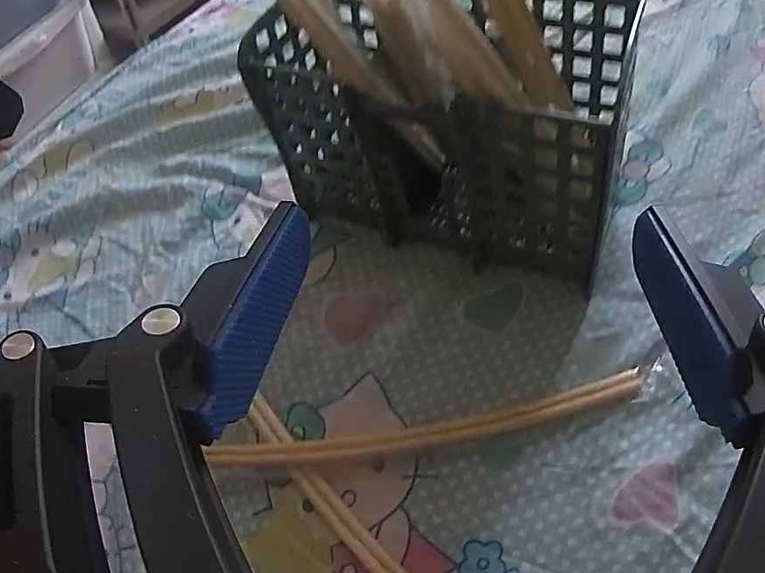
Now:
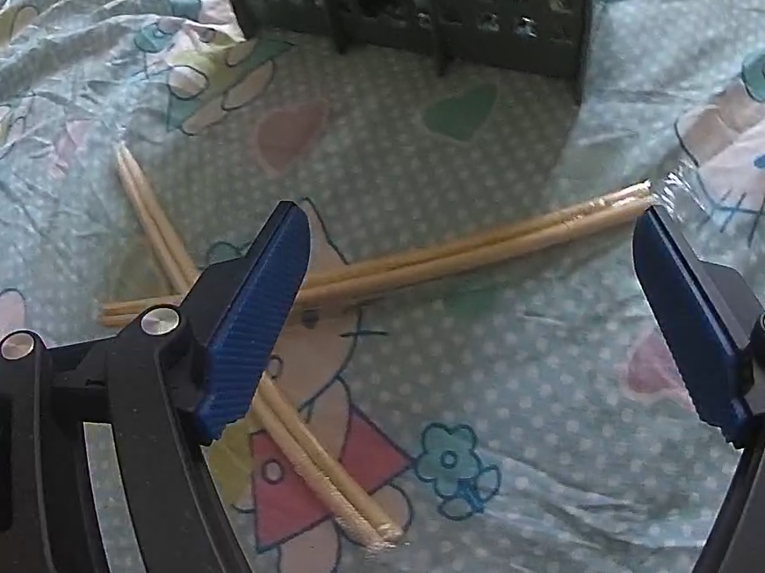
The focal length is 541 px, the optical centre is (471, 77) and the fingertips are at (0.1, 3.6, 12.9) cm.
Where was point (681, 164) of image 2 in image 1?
[663, 354]
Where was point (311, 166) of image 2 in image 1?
[373, 347]
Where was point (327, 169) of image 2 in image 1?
[386, 351]
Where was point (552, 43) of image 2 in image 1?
[569, 258]
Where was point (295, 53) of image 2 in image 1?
[353, 244]
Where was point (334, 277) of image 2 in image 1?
[396, 437]
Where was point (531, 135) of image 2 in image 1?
[549, 329]
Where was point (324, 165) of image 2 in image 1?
[384, 347]
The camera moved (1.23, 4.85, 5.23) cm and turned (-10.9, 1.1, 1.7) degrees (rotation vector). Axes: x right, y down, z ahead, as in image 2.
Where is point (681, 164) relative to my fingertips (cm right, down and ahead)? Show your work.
Same point in image 1: (663, 354)
Lens distortion: too large to triangulate
Estimated depth ≈ 17.3 cm
Right of the camera ≈ 7.1 cm
Down from the camera ≈ 3.0 cm
Offset = (right, down, depth) - fingertips = (7.1, 3.0, 17.3) - (0.1, 3.6, 12.9) = (7.0, -0.6, 4.4) cm
Between the fingers? no
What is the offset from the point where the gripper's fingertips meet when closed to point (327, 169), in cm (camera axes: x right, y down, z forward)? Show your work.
Same point in image 1: (386, 351)
Lens distortion: too large to triangulate
Estimated depth ≈ 18.9 cm
Right of the camera ≈ -5.2 cm
Down from the camera ≈ 3.4 cm
Offset = (right, down, depth) - fingertips = (-5.2, 3.4, 18.9) - (0.1, 3.6, 12.9) = (-5.3, -0.2, 6.0) cm
Between the fingers? no
